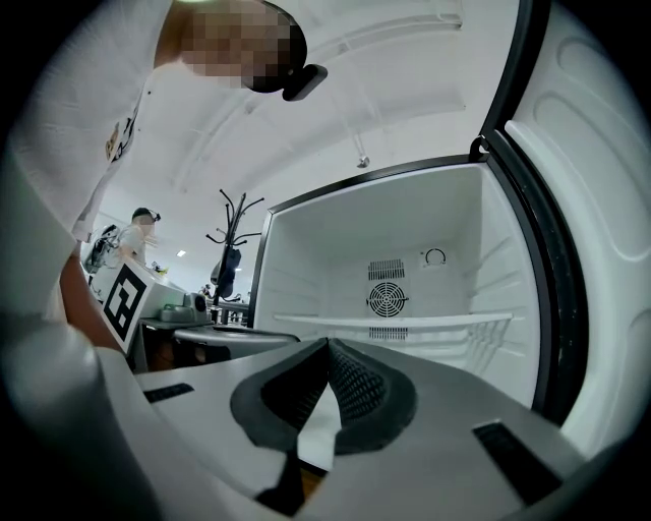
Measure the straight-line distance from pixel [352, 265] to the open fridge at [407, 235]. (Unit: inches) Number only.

6.7

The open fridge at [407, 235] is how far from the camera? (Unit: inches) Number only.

13.4

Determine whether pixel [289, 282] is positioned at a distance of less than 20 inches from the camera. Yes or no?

Yes

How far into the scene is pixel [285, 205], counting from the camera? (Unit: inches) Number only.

12.2

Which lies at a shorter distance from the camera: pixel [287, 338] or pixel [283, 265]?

pixel [287, 338]

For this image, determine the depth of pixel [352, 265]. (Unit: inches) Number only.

17.2

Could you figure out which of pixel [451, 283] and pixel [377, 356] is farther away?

pixel [451, 283]

